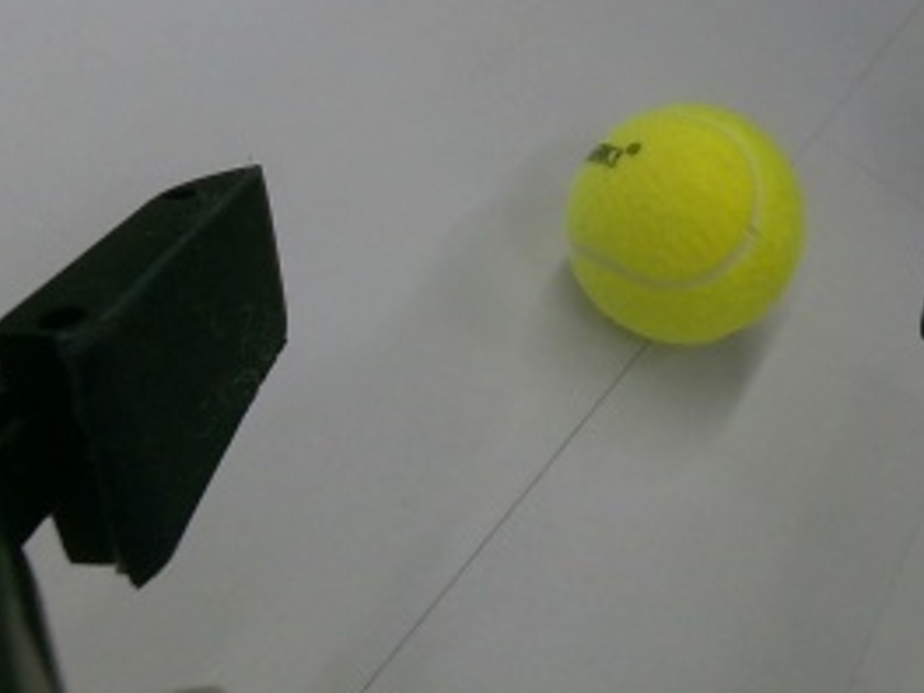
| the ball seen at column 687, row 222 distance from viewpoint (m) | 0.186 |
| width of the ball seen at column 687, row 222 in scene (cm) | 6.2 |
